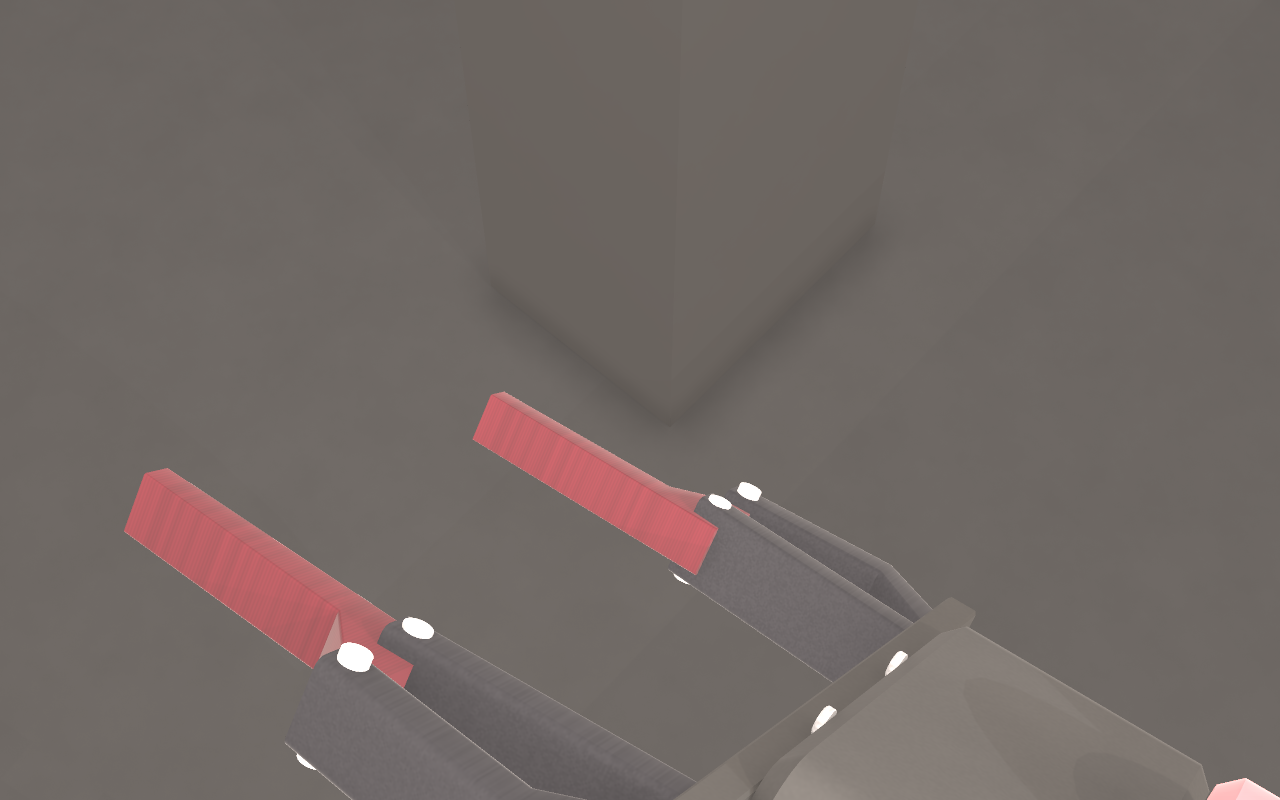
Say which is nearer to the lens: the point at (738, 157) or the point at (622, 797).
point at (622, 797)

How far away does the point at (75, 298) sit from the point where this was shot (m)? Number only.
1.60

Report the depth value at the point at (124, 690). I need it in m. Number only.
1.43

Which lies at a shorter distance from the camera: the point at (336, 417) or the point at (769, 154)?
point at (769, 154)

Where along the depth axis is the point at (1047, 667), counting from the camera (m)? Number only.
1.44

